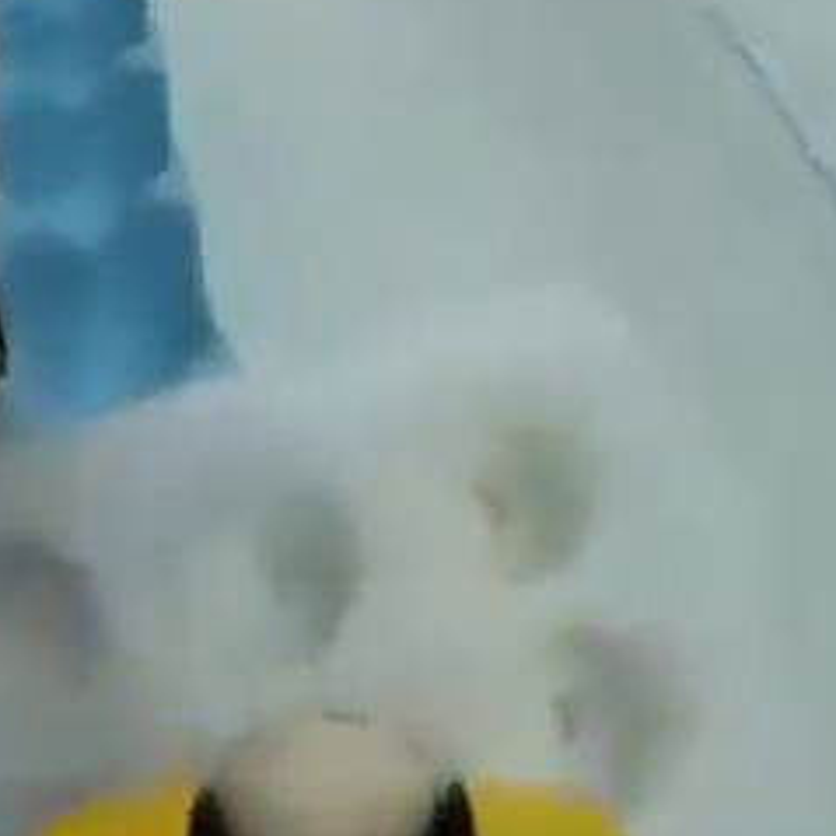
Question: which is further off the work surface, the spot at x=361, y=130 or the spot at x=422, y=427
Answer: the spot at x=422, y=427

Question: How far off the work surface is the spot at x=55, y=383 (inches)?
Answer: about 1.0 inches

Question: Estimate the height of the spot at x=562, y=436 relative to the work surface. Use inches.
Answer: about 0.8 inches

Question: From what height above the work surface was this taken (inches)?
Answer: about 6.3 inches

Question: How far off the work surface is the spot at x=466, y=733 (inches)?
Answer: about 1.0 inches

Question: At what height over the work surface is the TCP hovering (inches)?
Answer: about 0.8 inches

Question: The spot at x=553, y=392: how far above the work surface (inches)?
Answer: about 0.9 inches

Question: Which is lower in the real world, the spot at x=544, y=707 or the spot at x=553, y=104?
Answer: the spot at x=553, y=104

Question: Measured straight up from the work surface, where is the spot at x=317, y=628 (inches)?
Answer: about 1.0 inches

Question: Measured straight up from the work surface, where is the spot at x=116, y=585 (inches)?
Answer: about 1.1 inches

